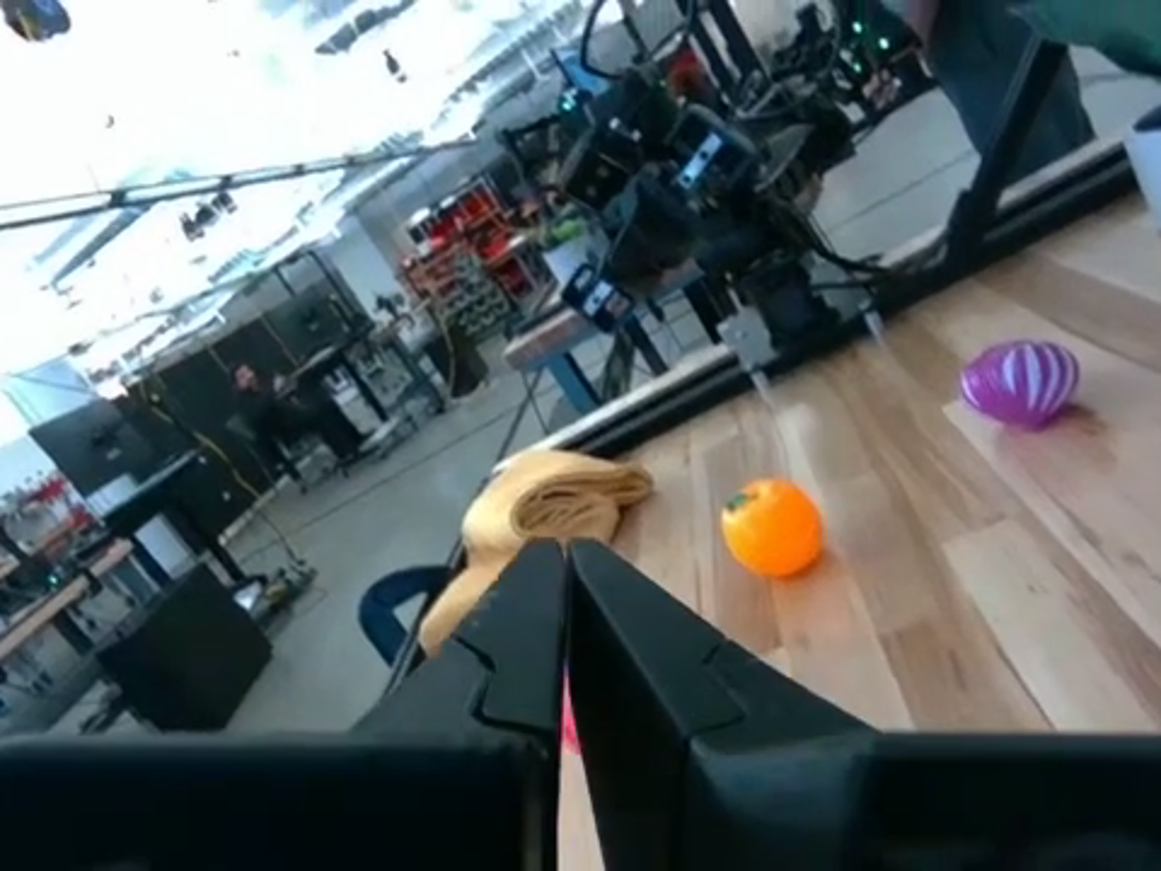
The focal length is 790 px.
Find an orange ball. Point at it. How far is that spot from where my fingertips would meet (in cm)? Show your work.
Where the fingertips would meet: at (577, 579), depth ≈ 11.0 cm
Orange ball: at (770, 518), depth ≈ 42.3 cm
Ahead = object depth - fingertip depth = 42.3 - 11.0 = 31.3 cm
Right of the fingertips ≈ 13.4 cm
Down from the fingertips ≈ 2.3 cm
Total distance = sqrt(ahead^2 + right^2 + down^2) = sqrt(31.3^2 + 13.4^2 + 2.3^2) = 34.1 cm
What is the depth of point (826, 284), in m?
0.69
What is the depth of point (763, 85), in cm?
53.0
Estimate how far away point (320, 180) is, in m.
5.07
